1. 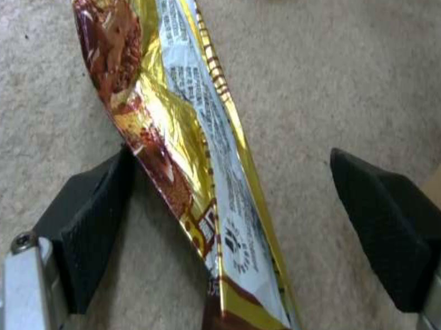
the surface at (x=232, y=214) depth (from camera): 0.11 meters
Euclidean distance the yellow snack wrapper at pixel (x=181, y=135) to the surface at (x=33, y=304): 0.07 meters
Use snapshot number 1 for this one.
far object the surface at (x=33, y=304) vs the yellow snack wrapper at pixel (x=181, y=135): The yellow snack wrapper at pixel (x=181, y=135)
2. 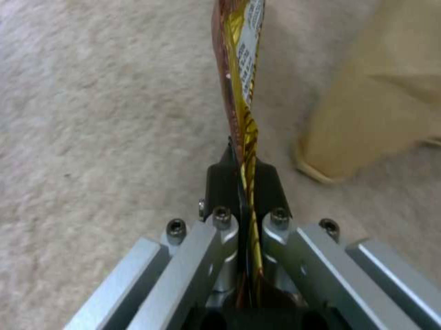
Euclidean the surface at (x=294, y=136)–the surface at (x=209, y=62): 0.08 meters
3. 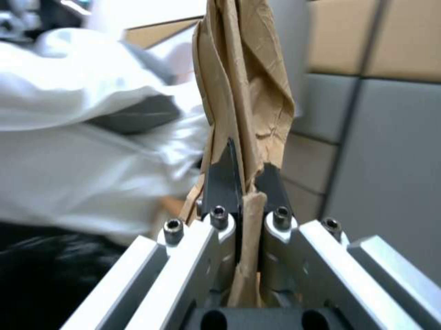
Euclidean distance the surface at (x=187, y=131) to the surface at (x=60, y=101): 0.41 meters
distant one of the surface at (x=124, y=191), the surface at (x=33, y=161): The surface at (x=124, y=191)
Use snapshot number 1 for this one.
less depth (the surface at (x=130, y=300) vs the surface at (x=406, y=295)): The surface at (x=406, y=295)
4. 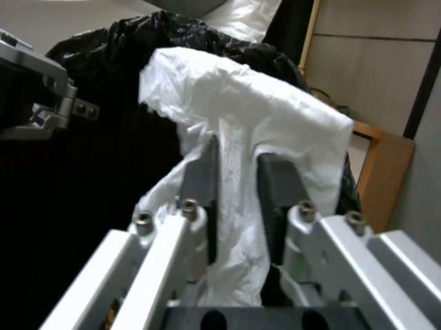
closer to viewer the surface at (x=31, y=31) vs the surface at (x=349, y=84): The surface at (x=31, y=31)
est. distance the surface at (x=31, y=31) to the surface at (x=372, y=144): 0.59 meters
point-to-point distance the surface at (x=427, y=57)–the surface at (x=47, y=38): 0.82 meters
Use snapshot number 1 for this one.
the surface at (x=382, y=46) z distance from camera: 0.23 meters
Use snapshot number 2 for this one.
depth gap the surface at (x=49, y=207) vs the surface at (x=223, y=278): 0.03 meters
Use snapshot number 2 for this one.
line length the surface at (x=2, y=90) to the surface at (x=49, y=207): 0.07 meters
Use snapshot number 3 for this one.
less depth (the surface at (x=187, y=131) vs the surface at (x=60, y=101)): The surface at (x=60, y=101)
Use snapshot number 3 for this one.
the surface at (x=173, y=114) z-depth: 0.83 meters
